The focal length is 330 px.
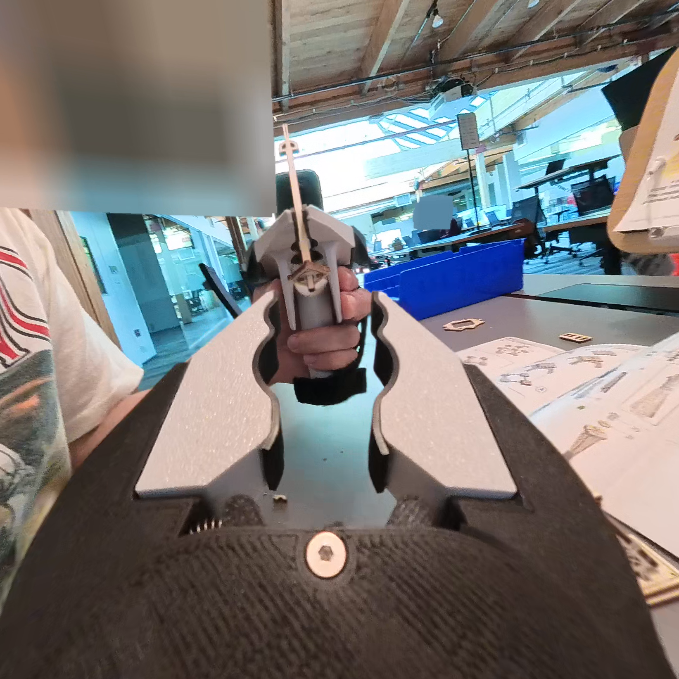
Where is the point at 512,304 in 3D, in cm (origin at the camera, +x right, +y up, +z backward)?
(30.8, 6.6, -60.6)

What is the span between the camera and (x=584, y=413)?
224mm

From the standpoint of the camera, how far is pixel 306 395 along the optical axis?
0.260 metres

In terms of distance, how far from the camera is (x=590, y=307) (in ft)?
1.619

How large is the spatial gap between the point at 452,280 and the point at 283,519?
0.548 m

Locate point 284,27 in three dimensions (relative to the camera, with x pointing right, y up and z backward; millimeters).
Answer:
(-549, 3075, -3080)

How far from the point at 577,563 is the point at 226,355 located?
8.5 cm

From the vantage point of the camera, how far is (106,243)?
439.3 centimetres

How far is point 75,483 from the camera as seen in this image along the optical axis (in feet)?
0.204

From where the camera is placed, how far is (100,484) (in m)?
0.063

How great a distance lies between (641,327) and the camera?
1.273ft

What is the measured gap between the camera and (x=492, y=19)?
13.651 ft

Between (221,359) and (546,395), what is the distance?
275 mm

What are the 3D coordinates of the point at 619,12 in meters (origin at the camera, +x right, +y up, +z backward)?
(3.812, 4.489, -4.468)

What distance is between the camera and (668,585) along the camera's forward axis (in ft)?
0.456

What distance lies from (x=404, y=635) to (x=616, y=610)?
0.032m
